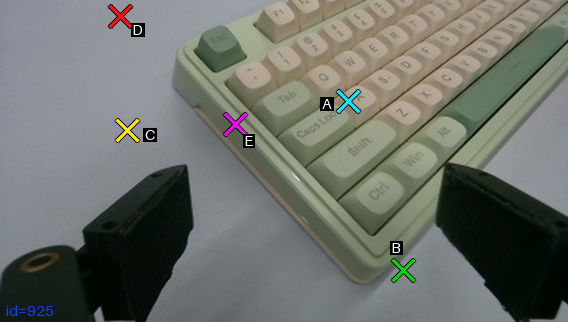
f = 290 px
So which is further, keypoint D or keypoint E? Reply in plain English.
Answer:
In this photo, of keypoint D and keypoint E, the more distant one is keypoint D.
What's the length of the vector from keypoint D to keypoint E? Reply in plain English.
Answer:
The distance separating keypoint D and keypoint E is roughly 15.2 centimeters.
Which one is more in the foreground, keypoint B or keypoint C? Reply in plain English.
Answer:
Comparing keypoint B with keypoint C, the nearer to the camera is keypoint B.
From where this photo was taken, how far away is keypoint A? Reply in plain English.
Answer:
The estimated depth of keypoint A from the camera is 13.4 centimeters.
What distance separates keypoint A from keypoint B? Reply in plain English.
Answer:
The 3D distance between keypoint A and keypoint B comes to 7.8 centimeters.
